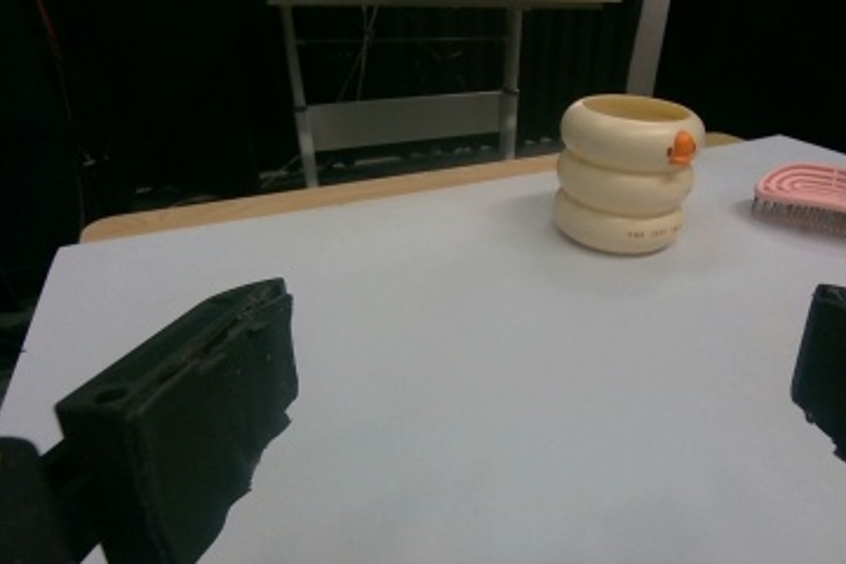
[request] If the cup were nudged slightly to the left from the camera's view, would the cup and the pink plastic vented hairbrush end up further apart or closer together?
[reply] further apart
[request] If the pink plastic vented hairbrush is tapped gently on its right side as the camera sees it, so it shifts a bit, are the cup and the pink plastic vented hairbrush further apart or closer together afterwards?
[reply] closer together
